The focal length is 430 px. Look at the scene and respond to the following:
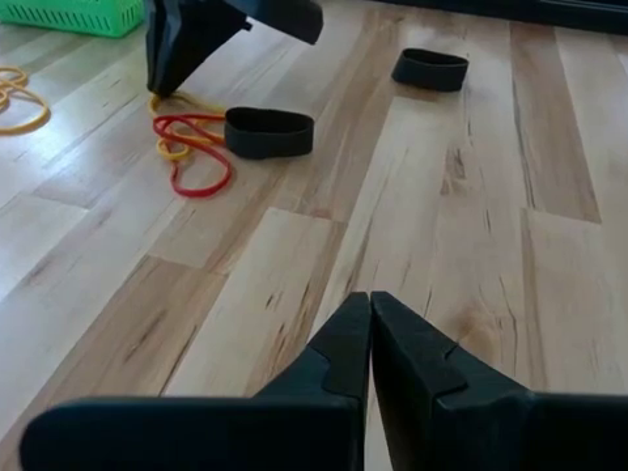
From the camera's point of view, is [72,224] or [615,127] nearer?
[72,224]

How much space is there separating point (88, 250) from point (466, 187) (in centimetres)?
20.2

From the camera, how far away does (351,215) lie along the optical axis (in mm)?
225

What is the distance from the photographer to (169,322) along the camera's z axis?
0.586 ft

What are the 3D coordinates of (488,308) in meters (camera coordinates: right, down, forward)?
(0.078, 0.032, 0.184)

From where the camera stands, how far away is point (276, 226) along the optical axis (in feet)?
0.716

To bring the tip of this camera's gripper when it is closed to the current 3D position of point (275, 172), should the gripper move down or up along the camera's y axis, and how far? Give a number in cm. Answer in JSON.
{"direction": "up", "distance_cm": 5.7}

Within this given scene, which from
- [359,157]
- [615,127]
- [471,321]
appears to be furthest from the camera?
[615,127]

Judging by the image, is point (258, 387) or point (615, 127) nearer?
point (258, 387)

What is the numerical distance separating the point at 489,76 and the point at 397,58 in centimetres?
7.9

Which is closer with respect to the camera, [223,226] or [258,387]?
[258,387]

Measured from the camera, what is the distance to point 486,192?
0.239 meters

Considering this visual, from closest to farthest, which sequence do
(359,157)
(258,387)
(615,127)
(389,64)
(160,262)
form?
(258,387), (160,262), (359,157), (615,127), (389,64)

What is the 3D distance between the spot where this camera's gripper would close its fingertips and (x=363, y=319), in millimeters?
24

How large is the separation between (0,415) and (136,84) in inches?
9.63

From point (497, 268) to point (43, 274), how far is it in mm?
211

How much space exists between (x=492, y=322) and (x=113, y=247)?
17.9cm

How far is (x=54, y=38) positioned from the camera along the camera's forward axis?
1.229 ft

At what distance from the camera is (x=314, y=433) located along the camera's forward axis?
3.5cm

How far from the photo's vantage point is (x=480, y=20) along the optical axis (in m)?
0.428

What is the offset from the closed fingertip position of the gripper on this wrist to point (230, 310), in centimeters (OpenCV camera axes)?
(-5.1, 1.2, 7.4)

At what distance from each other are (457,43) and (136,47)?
0.284m

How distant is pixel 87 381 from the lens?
0.528ft

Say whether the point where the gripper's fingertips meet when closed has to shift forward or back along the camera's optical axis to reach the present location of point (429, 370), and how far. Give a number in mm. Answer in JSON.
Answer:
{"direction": "back", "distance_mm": 44}

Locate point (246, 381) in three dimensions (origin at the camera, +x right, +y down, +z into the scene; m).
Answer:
(-0.025, 0.055, 0.161)

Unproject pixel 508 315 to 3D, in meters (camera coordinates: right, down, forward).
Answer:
(0.086, 0.035, 0.182)

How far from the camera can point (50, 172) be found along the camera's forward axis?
9.75 inches
